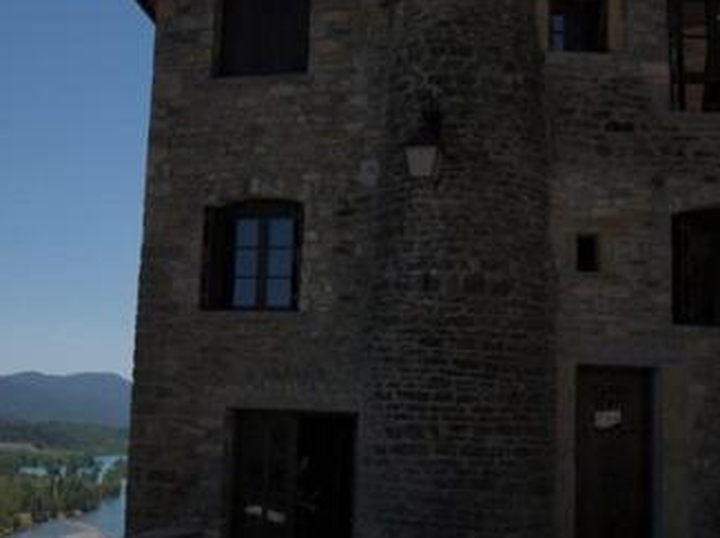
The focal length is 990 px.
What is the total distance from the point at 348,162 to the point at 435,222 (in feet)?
5.08

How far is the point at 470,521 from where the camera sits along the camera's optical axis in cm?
966

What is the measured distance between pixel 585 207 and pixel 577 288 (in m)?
0.91

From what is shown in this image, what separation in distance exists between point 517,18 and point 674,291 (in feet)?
11.3

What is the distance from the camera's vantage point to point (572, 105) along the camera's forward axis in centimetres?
1124

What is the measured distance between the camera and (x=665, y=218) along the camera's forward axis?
440 inches

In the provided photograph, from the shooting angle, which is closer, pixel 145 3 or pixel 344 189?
pixel 344 189

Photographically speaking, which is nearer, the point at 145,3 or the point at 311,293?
the point at 311,293

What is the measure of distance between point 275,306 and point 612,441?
12.8ft

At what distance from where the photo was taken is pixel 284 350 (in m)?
10.9

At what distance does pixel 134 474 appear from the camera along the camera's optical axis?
11.1 metres

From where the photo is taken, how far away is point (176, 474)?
11.0m

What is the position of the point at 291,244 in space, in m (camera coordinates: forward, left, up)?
(11.34, 0.80, 0.28)

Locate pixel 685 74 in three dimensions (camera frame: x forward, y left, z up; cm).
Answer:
(1177, -369, 225)

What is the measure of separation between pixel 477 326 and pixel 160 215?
3.98 m

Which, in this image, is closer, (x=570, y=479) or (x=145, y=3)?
(x=570, y=479)

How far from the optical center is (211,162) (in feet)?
37.5

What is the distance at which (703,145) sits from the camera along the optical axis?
11353 millimetres

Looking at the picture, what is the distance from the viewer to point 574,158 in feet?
36.6

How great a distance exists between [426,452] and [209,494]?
2.65 meters

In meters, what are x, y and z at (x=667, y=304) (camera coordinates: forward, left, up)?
(11.07, -3.25, -0.36)
